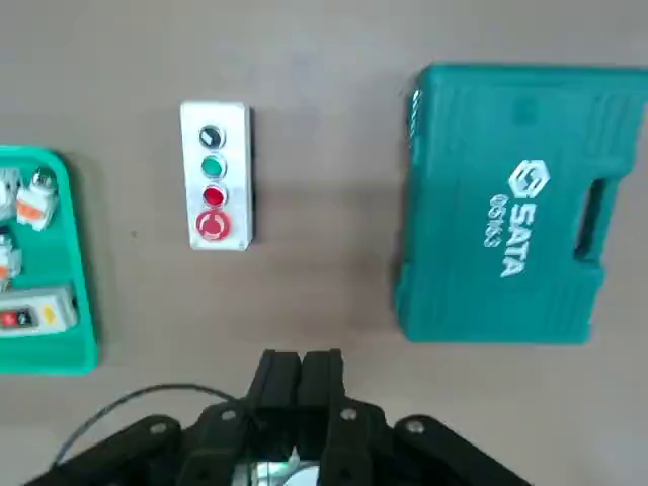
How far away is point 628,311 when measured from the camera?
581 millimetres

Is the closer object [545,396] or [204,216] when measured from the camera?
[204,216]

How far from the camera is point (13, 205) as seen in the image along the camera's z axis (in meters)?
0.510

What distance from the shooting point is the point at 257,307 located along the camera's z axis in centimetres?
58.1

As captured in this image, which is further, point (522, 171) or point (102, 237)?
point (102, 237)

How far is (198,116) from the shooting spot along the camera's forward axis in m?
0.430

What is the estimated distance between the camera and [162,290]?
573mm

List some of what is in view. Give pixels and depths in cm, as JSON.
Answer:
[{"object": "red emergency stop button", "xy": [210, 226], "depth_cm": 45.7}, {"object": "white button box", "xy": [214, 174], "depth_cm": 44.3}]

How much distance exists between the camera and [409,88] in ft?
1.585

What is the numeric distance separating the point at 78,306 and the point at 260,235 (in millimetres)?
290

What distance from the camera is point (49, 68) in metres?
0.478

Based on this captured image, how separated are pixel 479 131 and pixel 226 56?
311 millimetres

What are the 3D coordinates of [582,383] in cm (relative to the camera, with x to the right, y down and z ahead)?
(41.0, 21.8, 62.3)

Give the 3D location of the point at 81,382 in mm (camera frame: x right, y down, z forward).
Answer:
(-395, 217, 624)

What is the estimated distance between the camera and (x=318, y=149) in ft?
1.664

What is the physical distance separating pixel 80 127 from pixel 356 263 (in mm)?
406

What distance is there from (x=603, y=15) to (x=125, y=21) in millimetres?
566

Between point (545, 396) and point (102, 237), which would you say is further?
point (545, 396)
